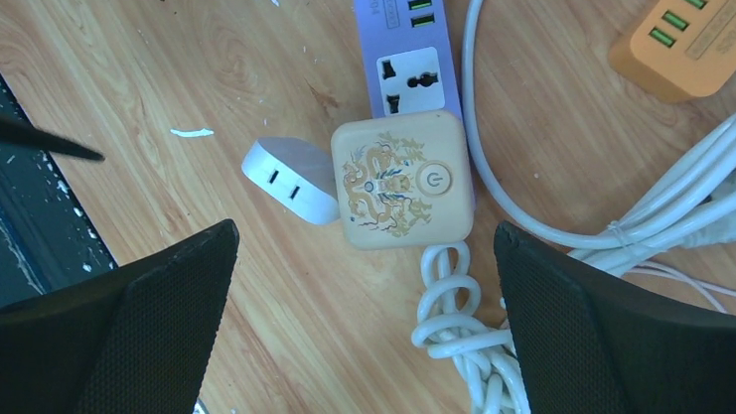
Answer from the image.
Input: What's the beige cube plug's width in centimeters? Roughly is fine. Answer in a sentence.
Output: The width across the beige cube plug works out to 6 cm.
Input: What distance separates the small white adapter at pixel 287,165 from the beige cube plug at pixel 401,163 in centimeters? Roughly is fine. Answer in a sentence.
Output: The real-world distance between the small white adapter at pixel 287,165 and the beige cube plug at pixel 401,163 is approximately 6 cm.
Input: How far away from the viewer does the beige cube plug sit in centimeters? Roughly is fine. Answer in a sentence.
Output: In this image, the depth of the beige cube plug is roughly 18 cm.
